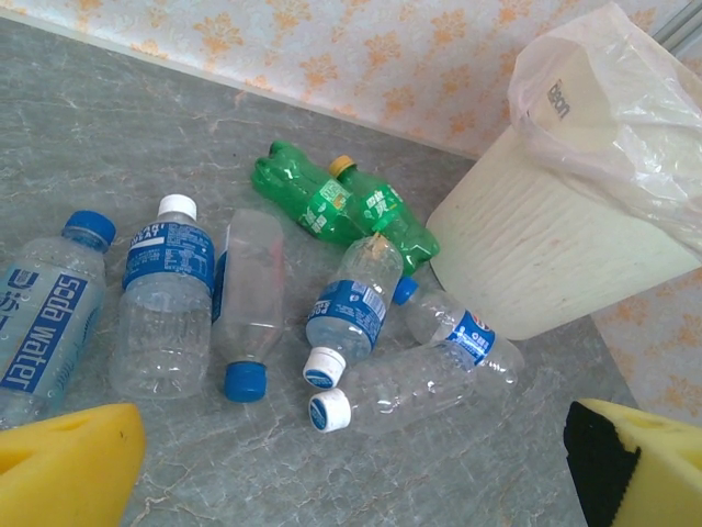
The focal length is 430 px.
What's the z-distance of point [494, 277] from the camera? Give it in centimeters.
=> Approximately 48.3 cm.
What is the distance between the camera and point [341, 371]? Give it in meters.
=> Approximately 0.355 m.
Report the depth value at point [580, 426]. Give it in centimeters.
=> Approximately 8.7 cm.
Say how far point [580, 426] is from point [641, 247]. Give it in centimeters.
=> Approximately 37.1 cm.
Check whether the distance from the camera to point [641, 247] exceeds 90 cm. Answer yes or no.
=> No.
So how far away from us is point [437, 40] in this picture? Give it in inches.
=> Approximately 24.0 in.
